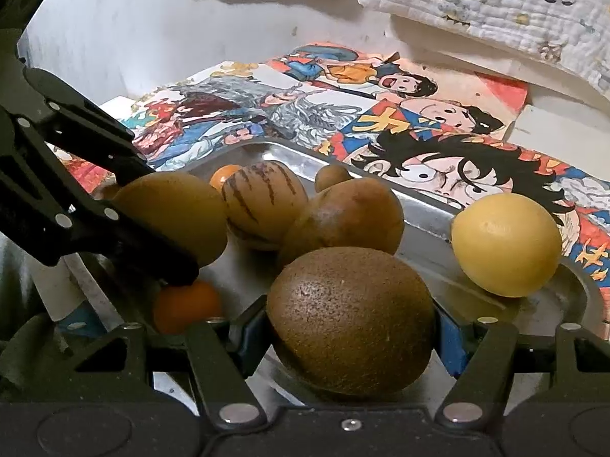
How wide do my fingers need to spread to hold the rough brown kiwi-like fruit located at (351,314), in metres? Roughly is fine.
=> 0.05 m
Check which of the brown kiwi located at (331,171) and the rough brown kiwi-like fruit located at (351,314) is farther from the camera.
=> the brown kiwi
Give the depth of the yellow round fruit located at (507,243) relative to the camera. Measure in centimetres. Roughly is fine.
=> 18 cm
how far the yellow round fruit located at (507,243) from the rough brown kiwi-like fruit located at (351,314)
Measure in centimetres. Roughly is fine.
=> 10 cm
